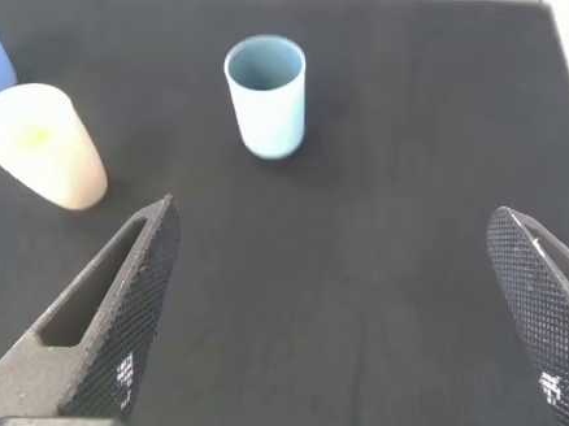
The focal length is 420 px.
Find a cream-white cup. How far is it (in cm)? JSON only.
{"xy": [40, 143], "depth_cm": 36.2}
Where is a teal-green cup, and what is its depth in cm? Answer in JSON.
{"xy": [266, 96], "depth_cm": 35.8}
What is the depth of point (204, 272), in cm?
38.8
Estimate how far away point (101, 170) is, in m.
0.42
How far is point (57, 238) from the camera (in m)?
0.41
